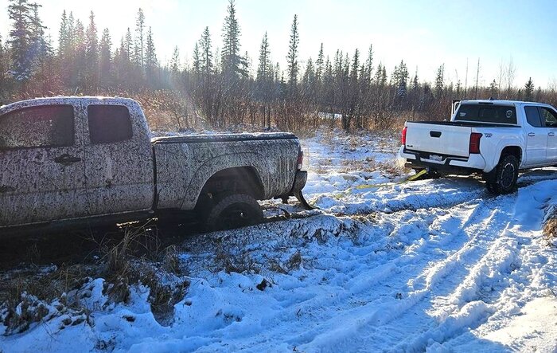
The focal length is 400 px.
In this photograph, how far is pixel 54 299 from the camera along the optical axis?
140 inches

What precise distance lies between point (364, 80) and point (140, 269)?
1051 inches

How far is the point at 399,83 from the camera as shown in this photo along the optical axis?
73.2 meters

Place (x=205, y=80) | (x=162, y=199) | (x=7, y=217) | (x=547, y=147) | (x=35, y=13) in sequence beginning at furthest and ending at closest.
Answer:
(x=35, y=13) → (x=205, y=80) → (x=547, y=147) → (x=162, y=199) → (x=7, y=217)

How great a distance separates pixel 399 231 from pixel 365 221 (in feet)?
1.75

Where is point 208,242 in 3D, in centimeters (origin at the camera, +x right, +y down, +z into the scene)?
(-95, 89, 536)

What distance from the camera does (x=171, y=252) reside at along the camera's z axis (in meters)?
4.77

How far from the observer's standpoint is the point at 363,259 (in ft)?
17.1

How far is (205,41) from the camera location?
74.4 meters

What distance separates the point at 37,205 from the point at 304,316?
125 inches

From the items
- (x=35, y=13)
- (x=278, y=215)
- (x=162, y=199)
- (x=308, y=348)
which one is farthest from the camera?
(x=35, y=13)

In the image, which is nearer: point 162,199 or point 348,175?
point 162,199

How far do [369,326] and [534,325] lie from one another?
1.52 m

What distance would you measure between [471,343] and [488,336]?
252mm

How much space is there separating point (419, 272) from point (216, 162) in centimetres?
302

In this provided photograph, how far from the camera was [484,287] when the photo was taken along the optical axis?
4.54 meters

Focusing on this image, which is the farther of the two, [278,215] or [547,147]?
[547,147]

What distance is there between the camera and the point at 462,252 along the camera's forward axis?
5.41 meters

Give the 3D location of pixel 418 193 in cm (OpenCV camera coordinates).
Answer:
(303, 36, 859)

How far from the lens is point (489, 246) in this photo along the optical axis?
5746 mm

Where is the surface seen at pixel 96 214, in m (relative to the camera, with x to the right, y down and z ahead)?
(-2.20, 0.46, 4.80)

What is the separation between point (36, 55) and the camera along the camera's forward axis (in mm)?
44281
